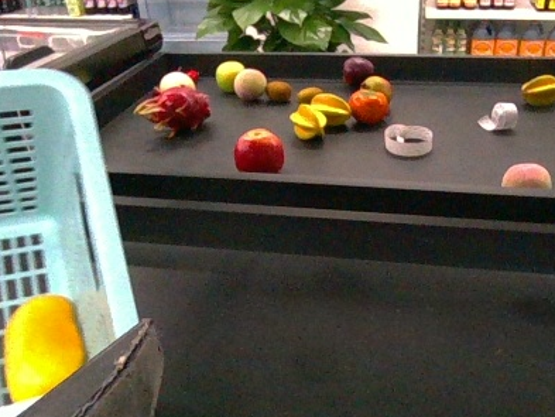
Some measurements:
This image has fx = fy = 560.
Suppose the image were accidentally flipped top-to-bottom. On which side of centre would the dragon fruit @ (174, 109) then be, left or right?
left

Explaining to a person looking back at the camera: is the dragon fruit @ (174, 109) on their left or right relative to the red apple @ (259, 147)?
right

